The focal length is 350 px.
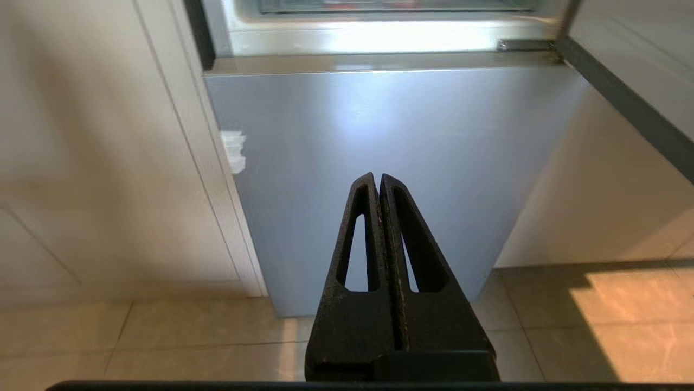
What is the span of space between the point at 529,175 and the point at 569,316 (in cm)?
62.3

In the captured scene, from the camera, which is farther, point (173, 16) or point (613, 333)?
point (613, 333)

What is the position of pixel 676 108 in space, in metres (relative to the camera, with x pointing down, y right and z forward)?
(-0.091, 0.350, 0.372)

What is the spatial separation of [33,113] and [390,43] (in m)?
0.649

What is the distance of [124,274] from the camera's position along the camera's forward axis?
100.0 centimetres

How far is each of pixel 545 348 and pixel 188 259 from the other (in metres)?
1.034

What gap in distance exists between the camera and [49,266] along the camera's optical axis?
3.139 feet

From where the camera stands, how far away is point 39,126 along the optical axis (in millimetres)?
657

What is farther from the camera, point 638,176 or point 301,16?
point 638,176

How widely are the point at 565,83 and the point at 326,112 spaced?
393mm

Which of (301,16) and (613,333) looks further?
(613,333)

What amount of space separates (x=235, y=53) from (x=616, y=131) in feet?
2.531

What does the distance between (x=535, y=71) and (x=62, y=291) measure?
133.2 cm

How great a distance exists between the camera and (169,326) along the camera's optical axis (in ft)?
3.466

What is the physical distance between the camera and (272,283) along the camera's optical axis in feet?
3.045

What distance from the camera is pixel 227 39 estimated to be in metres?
0.558

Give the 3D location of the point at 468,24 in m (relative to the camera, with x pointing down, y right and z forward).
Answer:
(-0.272, 0.194, 0.562)

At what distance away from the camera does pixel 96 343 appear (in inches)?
40.01

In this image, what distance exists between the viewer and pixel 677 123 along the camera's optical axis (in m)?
0.371

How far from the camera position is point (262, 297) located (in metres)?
1.122

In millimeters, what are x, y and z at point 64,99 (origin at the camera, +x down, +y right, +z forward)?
(-168, -502, 624)
